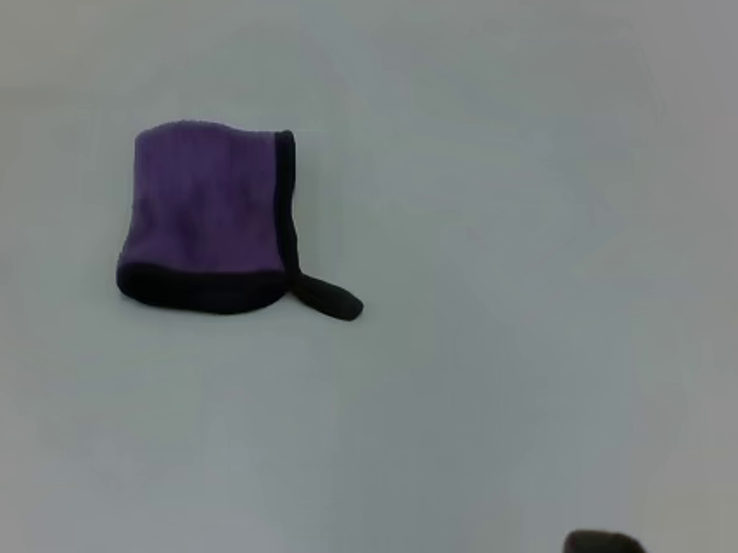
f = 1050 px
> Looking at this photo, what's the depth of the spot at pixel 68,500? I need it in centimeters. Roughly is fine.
~49 centimeters.
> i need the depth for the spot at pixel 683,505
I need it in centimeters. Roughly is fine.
~51 centimeters.
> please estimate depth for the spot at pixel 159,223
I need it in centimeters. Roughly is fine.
~57 centimeters.
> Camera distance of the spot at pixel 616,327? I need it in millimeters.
~569 millimeters.
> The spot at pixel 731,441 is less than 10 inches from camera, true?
No.
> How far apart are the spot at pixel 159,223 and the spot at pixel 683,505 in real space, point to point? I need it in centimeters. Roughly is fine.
~30 centimeters.
